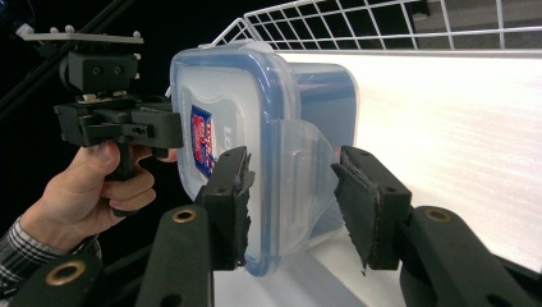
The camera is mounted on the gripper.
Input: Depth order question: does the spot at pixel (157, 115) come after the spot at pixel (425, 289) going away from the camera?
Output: Yes.
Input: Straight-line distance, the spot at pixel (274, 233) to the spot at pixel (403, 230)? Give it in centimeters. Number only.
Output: 4.5
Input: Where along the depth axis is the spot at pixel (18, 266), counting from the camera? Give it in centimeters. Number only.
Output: 25.3
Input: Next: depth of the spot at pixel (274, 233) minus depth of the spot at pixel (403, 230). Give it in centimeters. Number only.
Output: 3.0
